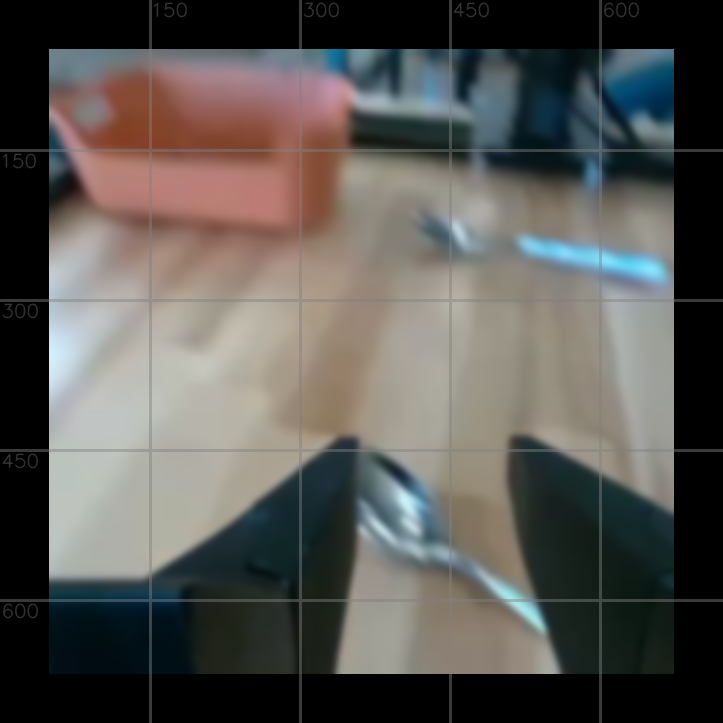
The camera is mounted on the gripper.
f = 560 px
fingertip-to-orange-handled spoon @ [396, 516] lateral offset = Left: 0.3 in.
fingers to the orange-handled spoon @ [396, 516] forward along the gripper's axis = 3.5 in.
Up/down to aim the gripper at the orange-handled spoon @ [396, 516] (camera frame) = Down.
